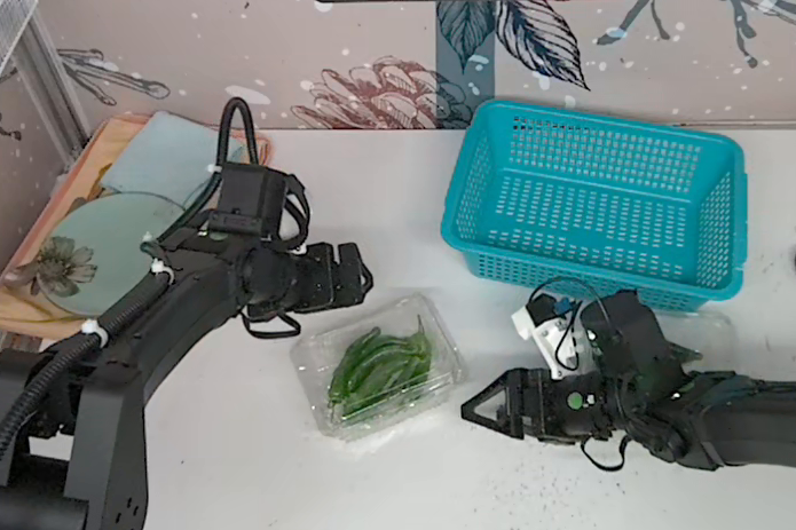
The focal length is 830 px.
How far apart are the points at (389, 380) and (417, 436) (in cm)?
7.0
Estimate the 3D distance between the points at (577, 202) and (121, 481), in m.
0.78
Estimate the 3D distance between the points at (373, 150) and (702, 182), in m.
0.46
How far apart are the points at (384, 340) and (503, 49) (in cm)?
45.5
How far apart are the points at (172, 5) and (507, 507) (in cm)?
75.6
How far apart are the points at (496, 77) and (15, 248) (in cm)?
69.2
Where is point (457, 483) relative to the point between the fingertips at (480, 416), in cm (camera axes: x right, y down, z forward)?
-2.4, 7.7, 1.7
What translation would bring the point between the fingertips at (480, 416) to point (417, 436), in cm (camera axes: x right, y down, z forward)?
-6.8, 3.6, 5.2
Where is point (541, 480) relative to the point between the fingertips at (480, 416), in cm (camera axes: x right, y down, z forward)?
6.6, 7.3, 1.5
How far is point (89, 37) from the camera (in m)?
1.14
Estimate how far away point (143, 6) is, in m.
1.10
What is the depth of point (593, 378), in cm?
80.3
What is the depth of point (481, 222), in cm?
111.6
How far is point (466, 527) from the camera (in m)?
0.87
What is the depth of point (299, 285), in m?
0.83
